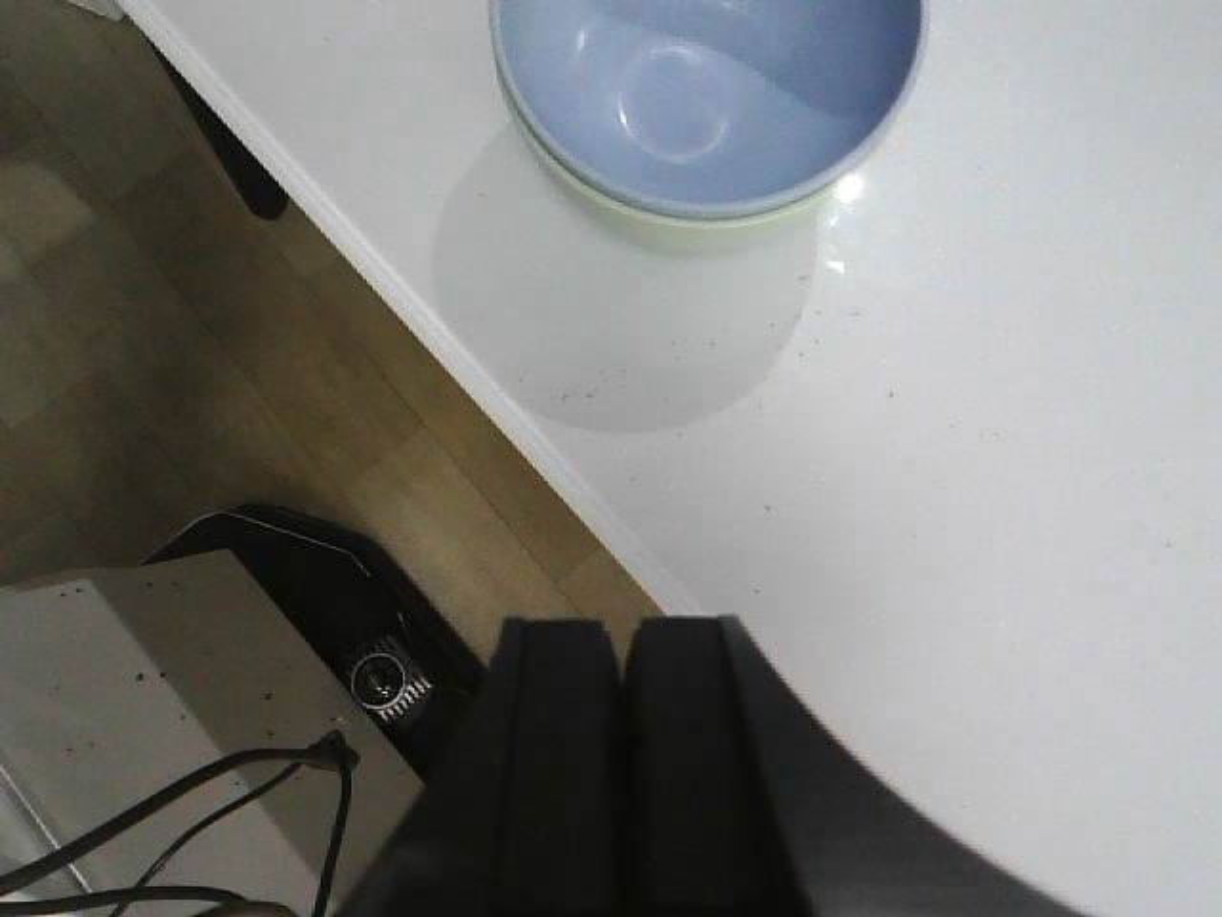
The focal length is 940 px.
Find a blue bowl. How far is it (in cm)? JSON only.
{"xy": [694, 109], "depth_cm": 35.2}
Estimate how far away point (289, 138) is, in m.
0.366
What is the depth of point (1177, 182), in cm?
36.8
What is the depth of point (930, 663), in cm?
31.8
